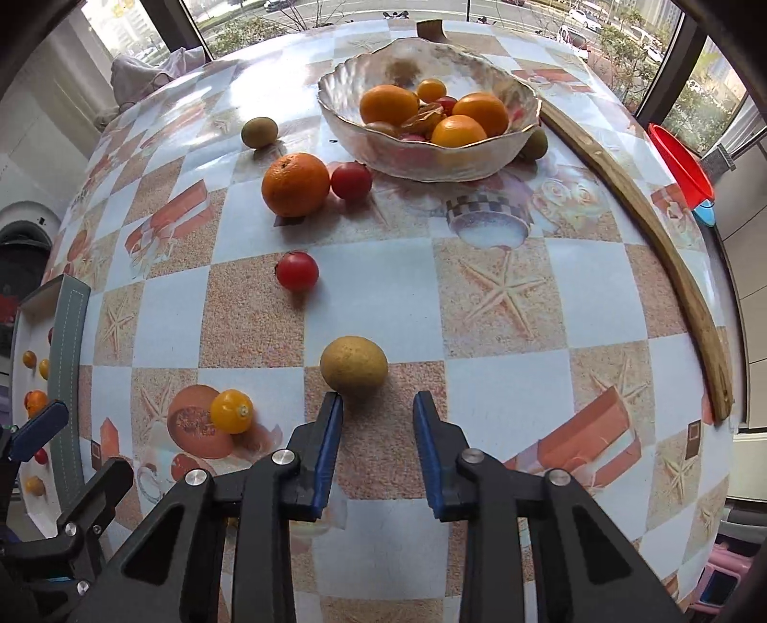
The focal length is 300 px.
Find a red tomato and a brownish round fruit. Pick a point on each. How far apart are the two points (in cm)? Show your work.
Red tomato: pixel (297, 271), depth ≈ 13.3 cm
Brownish round fruit: pixel (353, 366), depth ≈ 11.4 cm
Gap in the image plane ≈ 5.0 cm
Depth gap = 13.3 - 11.4 = 1.9 cm
Straight-line distance = sqrt(gap in the image plane^2 + depth gap^2) = sqrt(5.0^2 + 1.9^2) = 5.3 cm
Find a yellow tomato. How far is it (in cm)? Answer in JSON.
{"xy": [231, 410], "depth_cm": 12.2}
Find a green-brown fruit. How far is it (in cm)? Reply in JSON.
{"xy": [260, 131], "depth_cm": 16.4}
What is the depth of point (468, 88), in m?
0.153
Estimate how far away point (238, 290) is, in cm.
15.2
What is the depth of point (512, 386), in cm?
12.5
